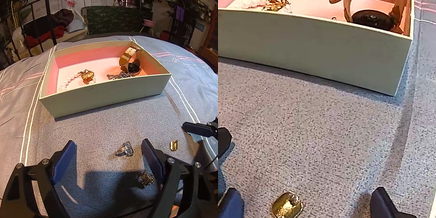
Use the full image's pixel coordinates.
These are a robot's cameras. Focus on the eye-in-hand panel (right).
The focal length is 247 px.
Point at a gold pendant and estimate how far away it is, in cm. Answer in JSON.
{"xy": [286, 207], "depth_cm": 11.7}
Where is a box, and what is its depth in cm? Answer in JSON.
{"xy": [290, 42], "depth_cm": 15.7}
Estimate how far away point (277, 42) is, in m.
0.162
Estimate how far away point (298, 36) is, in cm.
15.0
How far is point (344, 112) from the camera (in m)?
0.155
